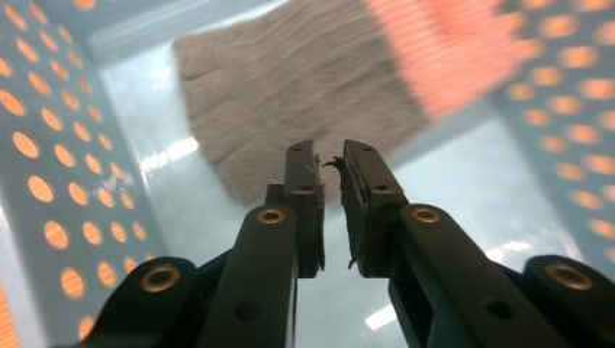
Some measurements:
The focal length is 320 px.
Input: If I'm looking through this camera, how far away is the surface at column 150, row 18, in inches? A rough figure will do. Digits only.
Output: 7
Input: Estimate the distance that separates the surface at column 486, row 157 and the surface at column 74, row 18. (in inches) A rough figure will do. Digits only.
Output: 9
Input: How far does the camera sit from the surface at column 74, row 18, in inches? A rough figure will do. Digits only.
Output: 6
